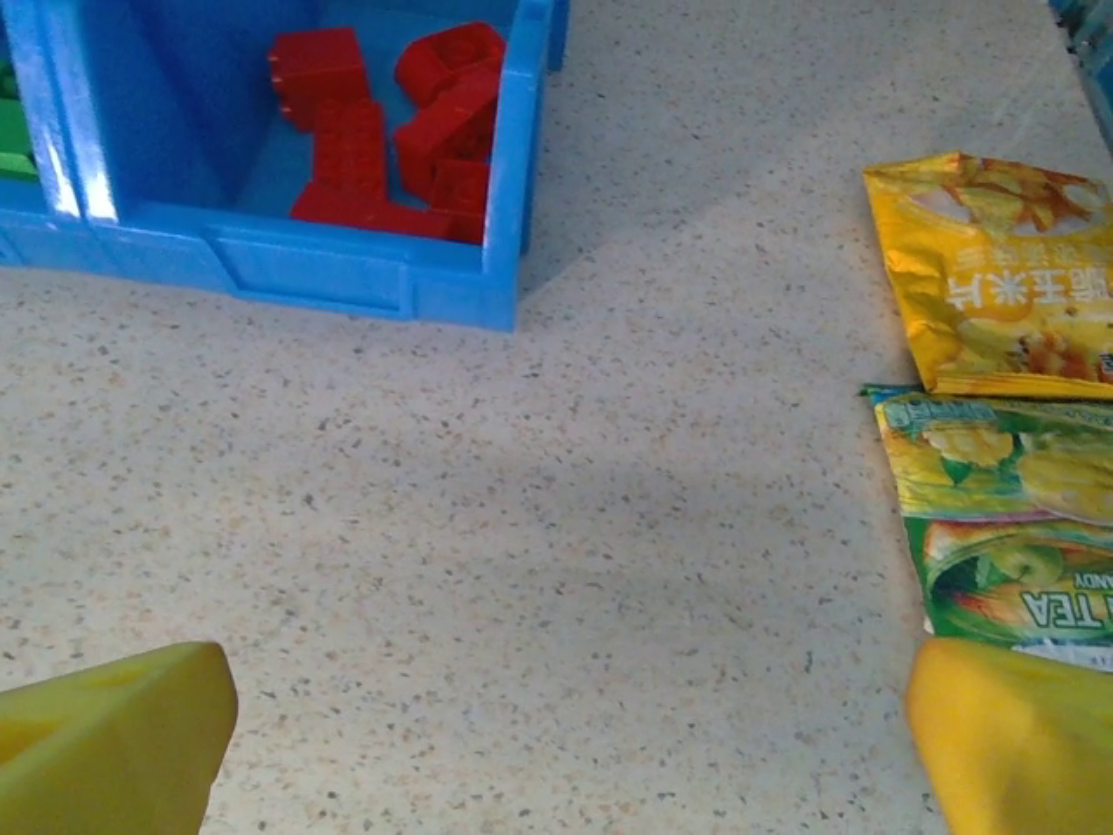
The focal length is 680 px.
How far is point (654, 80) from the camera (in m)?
0.38
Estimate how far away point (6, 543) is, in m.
0.24
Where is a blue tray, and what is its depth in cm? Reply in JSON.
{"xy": [167, 152], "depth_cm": 25.3}
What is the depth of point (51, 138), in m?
0.22
